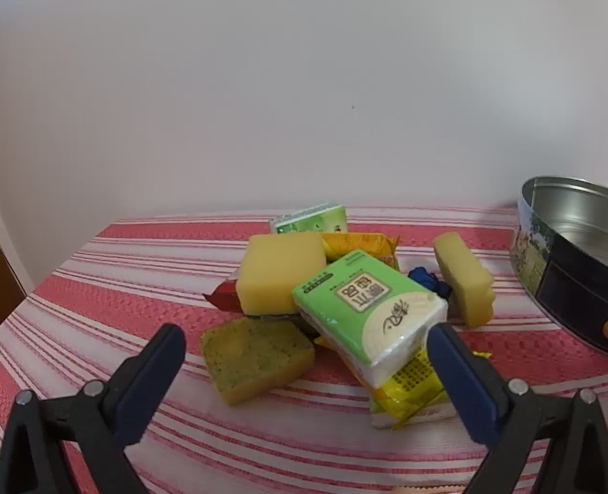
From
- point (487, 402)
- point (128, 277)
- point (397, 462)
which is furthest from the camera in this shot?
point (128, 277)

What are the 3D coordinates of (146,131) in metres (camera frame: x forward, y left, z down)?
(0.389, 0.250, -0.184)

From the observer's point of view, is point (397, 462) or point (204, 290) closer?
point (397, 462)

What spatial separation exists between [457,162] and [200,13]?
0.420m

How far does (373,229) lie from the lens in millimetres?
332

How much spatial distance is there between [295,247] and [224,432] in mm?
133

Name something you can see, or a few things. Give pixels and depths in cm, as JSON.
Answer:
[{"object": "tabletop", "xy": [290, 450], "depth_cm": 13.7}, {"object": "speckled sponge", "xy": [257, 360], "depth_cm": 17.3}, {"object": "plain white wall", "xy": [314, 60], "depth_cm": 31.8}]

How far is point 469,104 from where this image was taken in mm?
314

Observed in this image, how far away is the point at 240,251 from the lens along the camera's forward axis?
33.1 centimetres

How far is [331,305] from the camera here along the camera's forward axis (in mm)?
151

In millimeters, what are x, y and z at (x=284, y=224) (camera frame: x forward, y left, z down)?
(269, 18, -21)

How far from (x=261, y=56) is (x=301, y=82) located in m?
0.066

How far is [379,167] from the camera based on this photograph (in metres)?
0.385

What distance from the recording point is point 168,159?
1.357 feet

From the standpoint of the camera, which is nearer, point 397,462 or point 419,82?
point 397,462

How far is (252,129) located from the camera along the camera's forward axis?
0.378 m

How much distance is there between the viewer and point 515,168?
13.51 inches

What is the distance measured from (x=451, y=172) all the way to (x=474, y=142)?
2.24 inches
